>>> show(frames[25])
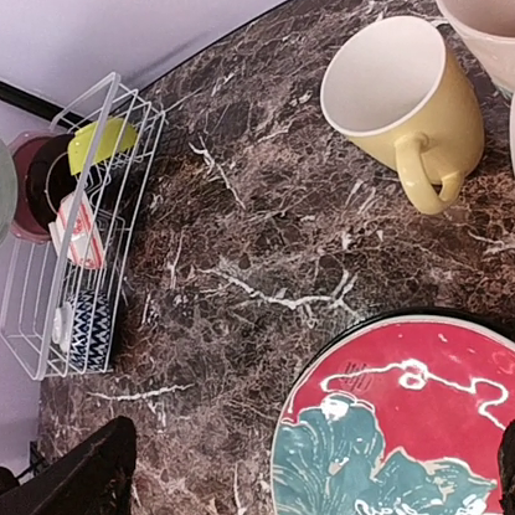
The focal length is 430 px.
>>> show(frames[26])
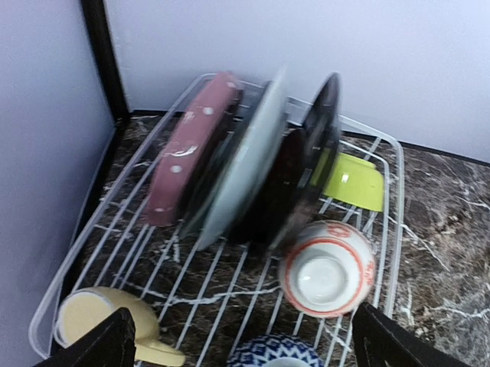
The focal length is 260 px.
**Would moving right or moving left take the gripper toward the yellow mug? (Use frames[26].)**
left

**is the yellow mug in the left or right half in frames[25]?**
right

